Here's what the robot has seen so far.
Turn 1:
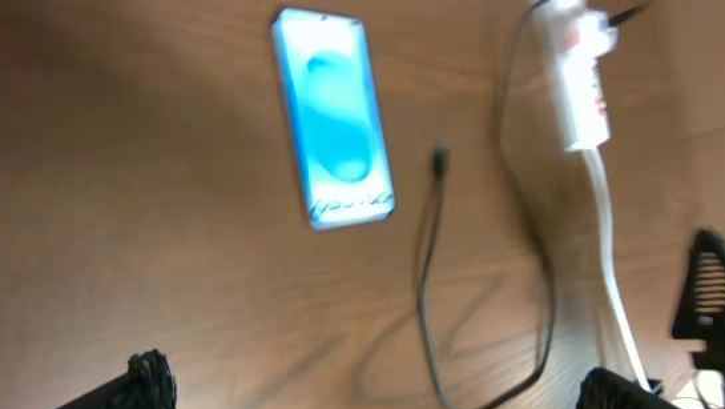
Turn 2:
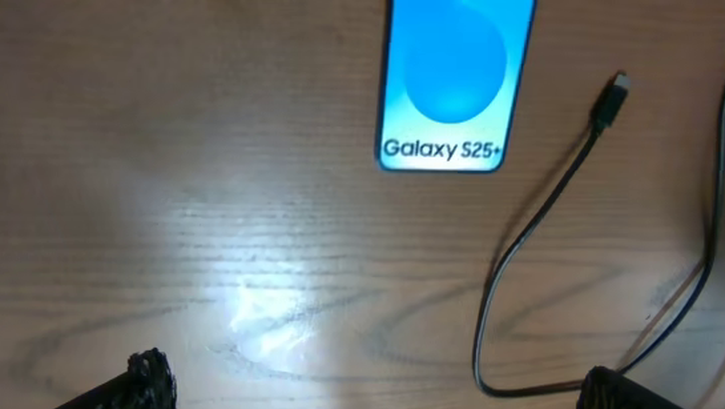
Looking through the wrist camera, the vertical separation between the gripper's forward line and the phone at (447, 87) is five centimetres up.
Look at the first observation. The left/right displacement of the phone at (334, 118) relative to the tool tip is three centimetres to the left.
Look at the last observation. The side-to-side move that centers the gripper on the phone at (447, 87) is four centimetres to the right.
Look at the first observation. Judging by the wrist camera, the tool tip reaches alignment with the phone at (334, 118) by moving up.
